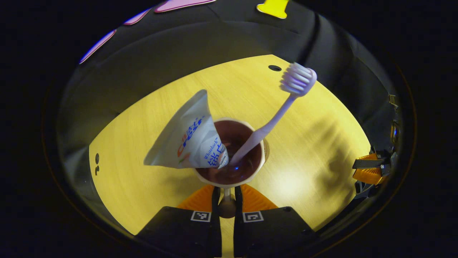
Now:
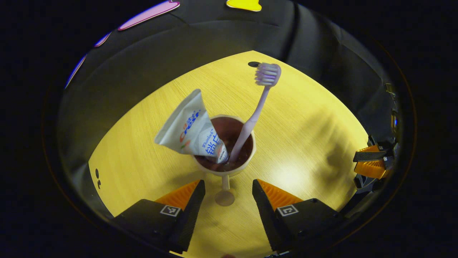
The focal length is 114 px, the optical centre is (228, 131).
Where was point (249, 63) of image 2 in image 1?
[269, 67]
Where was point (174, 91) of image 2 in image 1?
[195, 83]
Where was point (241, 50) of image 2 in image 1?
[261, 53]
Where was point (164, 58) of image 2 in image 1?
[191, 50]
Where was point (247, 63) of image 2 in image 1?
[267, 66]
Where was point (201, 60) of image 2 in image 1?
[224, 57]
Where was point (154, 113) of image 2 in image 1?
[172, 102]
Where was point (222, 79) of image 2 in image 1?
[244, 78]
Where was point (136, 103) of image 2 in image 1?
[152, 90]
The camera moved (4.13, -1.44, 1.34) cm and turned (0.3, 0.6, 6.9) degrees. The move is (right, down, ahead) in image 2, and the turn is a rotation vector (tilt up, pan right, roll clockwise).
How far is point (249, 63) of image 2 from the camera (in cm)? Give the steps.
In image 1: (269, 67)
Lens distortion: too large to triangulate
Depth ~ 35.3 cm
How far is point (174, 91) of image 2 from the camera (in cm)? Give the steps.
In image 1: (195, 83)
Lens distortion: too large to triangulate
Depth ~ 31.2 cm
